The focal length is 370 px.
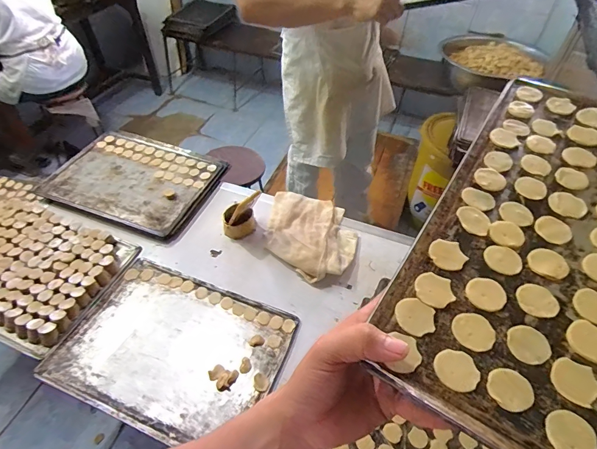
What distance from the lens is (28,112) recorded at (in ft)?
6.960

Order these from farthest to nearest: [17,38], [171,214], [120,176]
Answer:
[17,38]
[120,176]
[171,214]

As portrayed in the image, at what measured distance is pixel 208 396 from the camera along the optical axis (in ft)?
2.390

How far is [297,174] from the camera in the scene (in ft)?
4.910

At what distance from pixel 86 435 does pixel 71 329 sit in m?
0.831

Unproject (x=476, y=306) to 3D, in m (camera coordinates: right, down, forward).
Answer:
(0.147, 0.068, 0.302)

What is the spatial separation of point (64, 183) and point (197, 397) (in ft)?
2.552

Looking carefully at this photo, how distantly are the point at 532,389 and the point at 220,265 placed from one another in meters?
0.785

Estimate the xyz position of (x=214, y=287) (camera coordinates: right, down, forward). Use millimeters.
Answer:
(-208, 155, 899)

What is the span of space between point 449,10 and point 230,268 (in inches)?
92.55

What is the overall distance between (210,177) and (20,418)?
3.879 feet

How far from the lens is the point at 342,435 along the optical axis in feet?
0.951

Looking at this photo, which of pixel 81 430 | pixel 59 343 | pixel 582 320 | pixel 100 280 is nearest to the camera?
pixel 582 320

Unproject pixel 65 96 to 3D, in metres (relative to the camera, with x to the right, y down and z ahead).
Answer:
(-1.278, -0.700, 2.004)

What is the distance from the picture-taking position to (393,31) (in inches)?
98.69

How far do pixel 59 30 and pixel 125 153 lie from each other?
3.751 feet

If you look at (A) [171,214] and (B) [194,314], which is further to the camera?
(A) [171,214]

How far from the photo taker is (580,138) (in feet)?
1.387

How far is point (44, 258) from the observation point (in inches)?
35.26

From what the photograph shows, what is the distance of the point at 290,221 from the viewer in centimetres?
100.0

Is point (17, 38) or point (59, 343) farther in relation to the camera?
point (17, 38)

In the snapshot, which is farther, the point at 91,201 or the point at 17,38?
the point at 17,38

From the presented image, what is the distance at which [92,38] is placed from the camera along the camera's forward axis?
2357 millimetres
